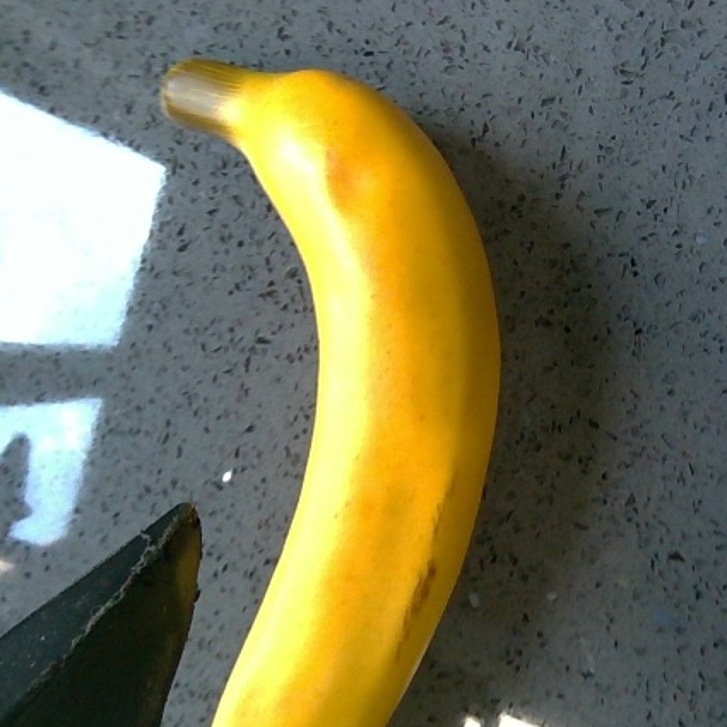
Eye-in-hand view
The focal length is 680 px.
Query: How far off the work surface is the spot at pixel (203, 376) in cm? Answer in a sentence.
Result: Its height is 0.0 centimeters.
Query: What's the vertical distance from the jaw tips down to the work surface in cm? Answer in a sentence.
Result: The drop is 6.3 centimeters.
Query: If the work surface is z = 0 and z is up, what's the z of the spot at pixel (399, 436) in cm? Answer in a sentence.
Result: It's 3.8 centimeters up.
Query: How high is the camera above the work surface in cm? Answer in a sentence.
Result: It's 16.1 centimeters up.
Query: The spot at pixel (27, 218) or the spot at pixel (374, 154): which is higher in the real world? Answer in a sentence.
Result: It's the spot at pixel (374, 154).
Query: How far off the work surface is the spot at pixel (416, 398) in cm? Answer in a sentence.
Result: Its height is 3.8 centimeters.
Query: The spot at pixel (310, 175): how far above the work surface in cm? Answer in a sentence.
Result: It's 3.6 centimeters up.
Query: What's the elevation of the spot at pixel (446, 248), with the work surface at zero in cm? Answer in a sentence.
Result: Its height is 3.5 centimeters.
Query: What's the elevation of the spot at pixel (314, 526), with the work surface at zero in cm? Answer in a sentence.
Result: Its height is 3.6 centimeters.
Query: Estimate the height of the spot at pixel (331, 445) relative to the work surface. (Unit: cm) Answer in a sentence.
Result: It's 3.5 centimeters up.
